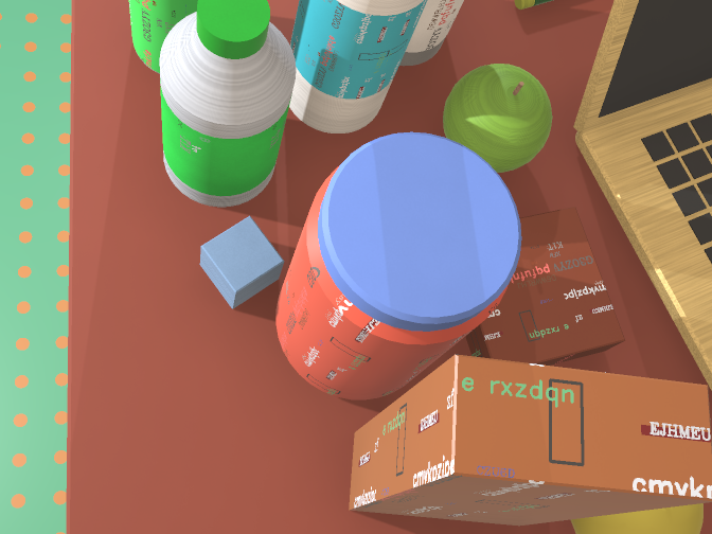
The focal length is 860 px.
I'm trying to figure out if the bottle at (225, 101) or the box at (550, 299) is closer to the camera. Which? bottle
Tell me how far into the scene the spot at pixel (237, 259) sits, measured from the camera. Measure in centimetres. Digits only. 43.1
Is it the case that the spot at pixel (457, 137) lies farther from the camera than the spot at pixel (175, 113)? yes
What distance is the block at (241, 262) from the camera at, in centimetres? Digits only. 43.1
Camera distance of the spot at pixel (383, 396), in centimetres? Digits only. 45.3
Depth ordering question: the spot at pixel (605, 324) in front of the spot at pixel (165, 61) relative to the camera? no
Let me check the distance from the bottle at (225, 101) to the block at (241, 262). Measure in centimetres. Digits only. 8.9
